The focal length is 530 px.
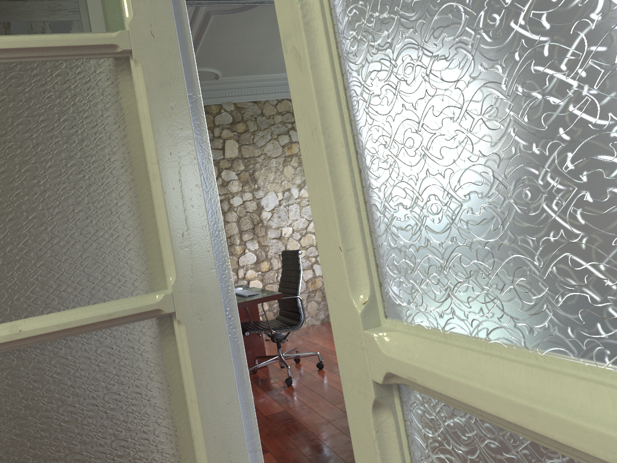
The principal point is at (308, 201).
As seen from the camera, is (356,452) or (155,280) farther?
(155,280)

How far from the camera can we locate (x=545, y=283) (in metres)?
0.21

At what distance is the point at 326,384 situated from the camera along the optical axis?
405 cm

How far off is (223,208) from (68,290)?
5.40m

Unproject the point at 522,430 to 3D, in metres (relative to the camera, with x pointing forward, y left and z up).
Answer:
(0.23, -0.09, -0.10)

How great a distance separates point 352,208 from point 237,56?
5.28m

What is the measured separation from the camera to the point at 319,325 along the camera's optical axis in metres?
6.36

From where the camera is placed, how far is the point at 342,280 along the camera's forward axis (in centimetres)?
36

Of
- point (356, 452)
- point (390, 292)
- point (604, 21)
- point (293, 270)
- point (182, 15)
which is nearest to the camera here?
point (604, 21)

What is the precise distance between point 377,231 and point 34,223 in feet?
2.18

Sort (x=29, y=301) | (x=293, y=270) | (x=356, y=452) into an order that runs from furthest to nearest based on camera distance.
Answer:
1. (x=293, y=270)
2. (x=29, y=301)
3. (x=356, y=452)

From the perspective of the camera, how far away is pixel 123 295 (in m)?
0.85

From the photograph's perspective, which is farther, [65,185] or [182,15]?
[182,15]

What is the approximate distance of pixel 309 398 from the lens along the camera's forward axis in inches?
150

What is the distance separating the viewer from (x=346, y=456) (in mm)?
2800

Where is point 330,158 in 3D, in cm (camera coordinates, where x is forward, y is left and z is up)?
(35, -1, 3)

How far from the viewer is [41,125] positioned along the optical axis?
32.6 inches

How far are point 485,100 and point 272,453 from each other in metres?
3.15

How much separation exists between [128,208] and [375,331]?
0.63 meters

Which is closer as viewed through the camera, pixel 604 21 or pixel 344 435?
pixel 604 21

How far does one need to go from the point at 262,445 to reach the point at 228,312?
257cm

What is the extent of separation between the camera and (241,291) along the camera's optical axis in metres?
4.63

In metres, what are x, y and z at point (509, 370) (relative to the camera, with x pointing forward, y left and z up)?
(0.23, -0.09, -0.07)
